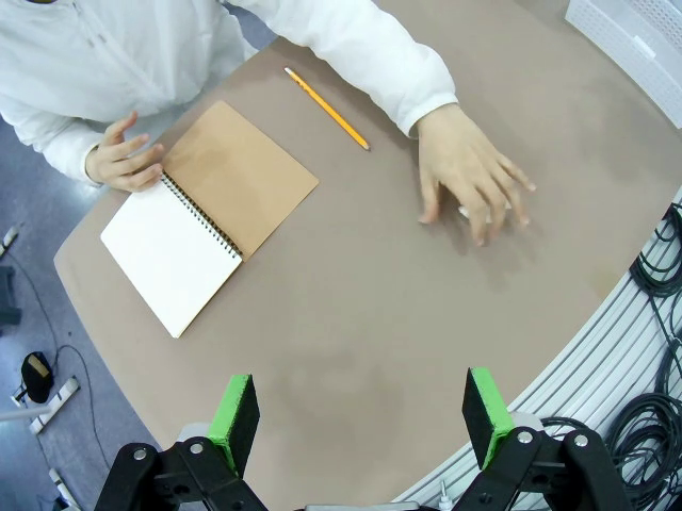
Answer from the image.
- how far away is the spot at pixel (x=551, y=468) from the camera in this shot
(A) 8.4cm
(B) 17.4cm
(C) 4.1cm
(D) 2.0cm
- (A) 8.4cm
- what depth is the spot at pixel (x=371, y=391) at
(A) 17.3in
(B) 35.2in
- (A) 17.3in
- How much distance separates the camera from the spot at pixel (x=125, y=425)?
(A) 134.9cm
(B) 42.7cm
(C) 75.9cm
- (A) 134.9cm
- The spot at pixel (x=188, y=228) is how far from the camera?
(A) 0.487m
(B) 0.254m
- (A) 0.487m
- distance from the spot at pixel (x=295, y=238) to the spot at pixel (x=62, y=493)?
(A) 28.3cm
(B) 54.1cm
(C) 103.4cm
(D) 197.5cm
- (D) 197.5cm
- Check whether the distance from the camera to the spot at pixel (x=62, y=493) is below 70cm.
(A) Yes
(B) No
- (B) No
